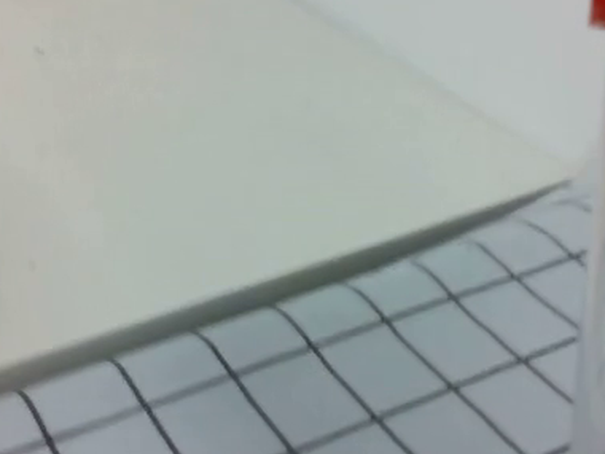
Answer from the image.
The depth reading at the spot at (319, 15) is 30 in.
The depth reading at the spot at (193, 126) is 24 in.
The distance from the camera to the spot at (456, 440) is 15 in.
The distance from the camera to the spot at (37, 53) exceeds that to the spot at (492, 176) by 4 in.
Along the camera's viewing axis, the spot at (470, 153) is 23 in out.
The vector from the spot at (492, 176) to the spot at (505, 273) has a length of 4 in.
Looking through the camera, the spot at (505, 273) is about 19 in away.
